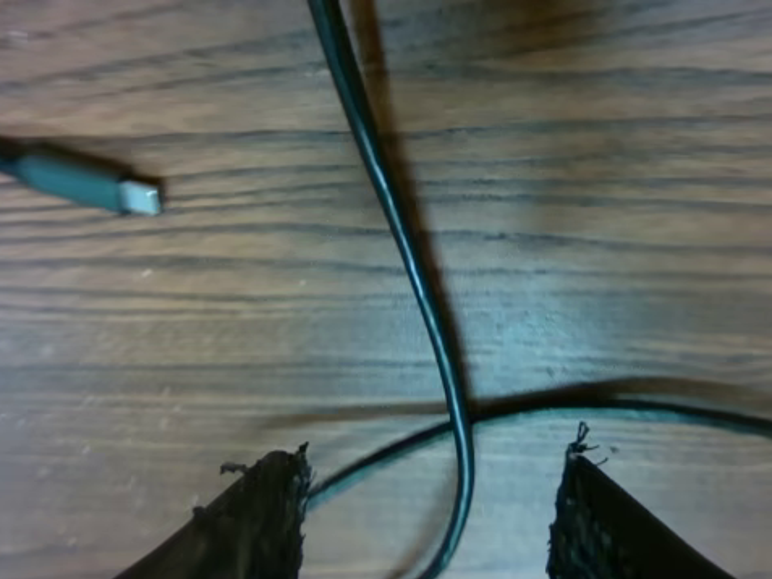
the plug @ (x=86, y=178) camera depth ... 12cm
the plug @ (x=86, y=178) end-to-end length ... 3cm
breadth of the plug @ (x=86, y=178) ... 1cm
